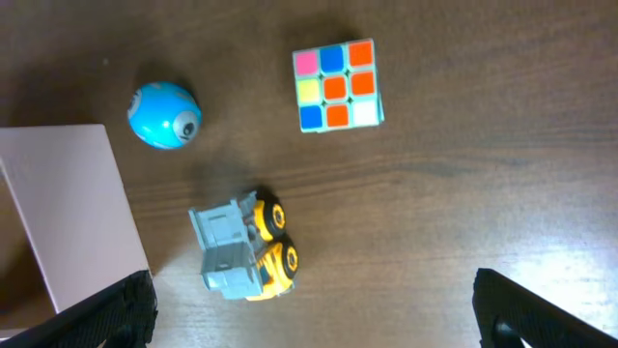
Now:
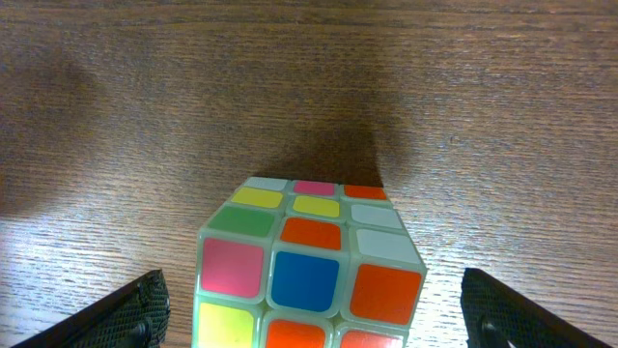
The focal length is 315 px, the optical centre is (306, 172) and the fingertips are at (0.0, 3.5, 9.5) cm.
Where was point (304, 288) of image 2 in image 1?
[332, 62]
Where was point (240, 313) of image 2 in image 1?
[313, 81]
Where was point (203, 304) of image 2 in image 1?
[299, 83]
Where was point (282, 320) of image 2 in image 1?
[328, 79]
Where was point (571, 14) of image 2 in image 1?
out of view
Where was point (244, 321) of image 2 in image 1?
[315, 84]
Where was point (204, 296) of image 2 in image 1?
[298, 79]
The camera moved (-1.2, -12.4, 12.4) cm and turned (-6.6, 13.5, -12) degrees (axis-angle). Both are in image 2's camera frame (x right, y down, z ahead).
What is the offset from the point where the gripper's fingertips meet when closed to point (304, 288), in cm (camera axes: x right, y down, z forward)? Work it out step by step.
Match in image 1: (332, 62)
Lens distortion: small
Corrected for the turn = (332, 62) rotated by (6.6, -13.5, 12) degrees = (285, 20)
Parallax in y = 20 - 288 = -268 px
Pixels from centre = 20 - 172 = -152 px
Depth = (focal length * move down - pixels from centre * move ahead) / parallax = (315 * (-12.4) - (-152) * 12.4) / (-268) = (-3906 - (-1884.8)) / (-268) = -2021.2 / (-268) = 7.5 cm
Right of the camera = (x - centre x) * depth / focal length = (304 - 306) * 7.5 / 315 = 0.0 cm
Down from the camera = (y - centre y) * depth / focal length = (288 - 172) * 7.5 / 315 = 2.8 cm
Offset = (right, down, depth) - fingertips = (0.0, 2.8, 7.5) - (0.0, 3.5, 9.5) = (0.0, -0.7, -2.0) cm
Between the fingers? maybe
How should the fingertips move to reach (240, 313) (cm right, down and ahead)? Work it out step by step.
Match in image 1: (313, 81)
Lens distortion: small
Corrected for the turn = (313, 81) rotated by (6.6, -13.5, 12) degrees = (261, 34)
Parallax in y = 34 - 313 = -279 px
Pixels from centre = 34 - 172 = -138 px
Depth = (focal length * move down - pixels from centre * move ahead) / parallax = (315 * (-12.4) - (-138) * 12.4) / (-279) = (-3906 - (-1711.2)) / (-279) = -2194.8 / (-279) = 7.9 cm
Right of the camera = (x - centre x) * depth / focal length = (240 - 306) * 7.9 / 315 = -1.7 cm
Down from the camera = (y - centre y) * depth / focal length = (313 - 172) * 7.9 / 315 = 3.5 cm
Offset = (right, down, depth) - fingertips = (-1.7, 3.5, 7.9) - (0.0, 3.5, 9.5) = (-1.7, 0.0, -1.6) cm
Between the fingers? yes
